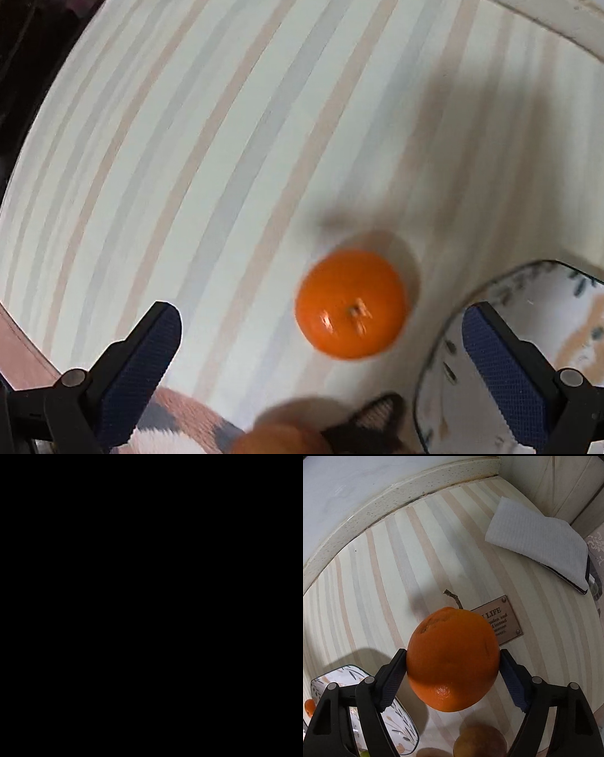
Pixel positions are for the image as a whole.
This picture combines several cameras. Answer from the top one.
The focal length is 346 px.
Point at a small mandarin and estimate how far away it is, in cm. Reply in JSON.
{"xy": [352, 303], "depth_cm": 17.8}
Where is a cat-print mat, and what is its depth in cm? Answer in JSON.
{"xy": [183, 452], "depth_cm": 21.4}
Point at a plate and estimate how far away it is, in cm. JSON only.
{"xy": [565, 328], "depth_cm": 19.5}
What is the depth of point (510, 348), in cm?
8.0
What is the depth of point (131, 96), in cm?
26.7
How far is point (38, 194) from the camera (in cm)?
26.3
